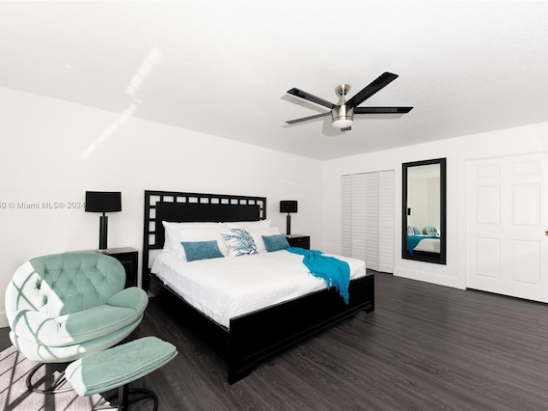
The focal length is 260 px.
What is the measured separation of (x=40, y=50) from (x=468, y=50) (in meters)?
3.59

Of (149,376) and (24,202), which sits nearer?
(149,376)

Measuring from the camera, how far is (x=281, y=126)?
162 inches

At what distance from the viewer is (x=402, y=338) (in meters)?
2.76

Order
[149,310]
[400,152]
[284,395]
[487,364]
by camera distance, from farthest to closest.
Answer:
1. [400,152]
2. [149,310]
3. [487,364]
4. [284,395]

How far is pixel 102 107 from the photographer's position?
340 centimetres

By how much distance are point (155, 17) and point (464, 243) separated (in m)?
5.39

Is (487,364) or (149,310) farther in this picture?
(149,310)

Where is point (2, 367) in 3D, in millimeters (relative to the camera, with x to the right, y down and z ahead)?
(-2248, 1335, 2123)

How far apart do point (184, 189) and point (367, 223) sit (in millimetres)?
4018

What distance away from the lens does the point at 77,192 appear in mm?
3303

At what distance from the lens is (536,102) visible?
3.19 meters

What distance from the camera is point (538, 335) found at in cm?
288

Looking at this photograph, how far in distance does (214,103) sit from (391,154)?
394cm

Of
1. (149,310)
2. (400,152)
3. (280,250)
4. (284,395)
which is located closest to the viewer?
(284,395)

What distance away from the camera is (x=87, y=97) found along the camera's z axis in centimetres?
311

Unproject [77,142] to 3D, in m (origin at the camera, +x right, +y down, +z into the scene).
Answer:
(-2.52, -0.81, 3.31)

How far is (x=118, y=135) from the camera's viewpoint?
3.61 m

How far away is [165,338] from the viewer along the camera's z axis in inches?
105

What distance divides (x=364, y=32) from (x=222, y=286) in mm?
2323

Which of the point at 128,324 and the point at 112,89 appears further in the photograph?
the point at 112,89

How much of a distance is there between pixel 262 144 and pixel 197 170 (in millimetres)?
1468

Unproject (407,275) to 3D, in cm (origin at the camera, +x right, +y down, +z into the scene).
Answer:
(266, 140, 526)
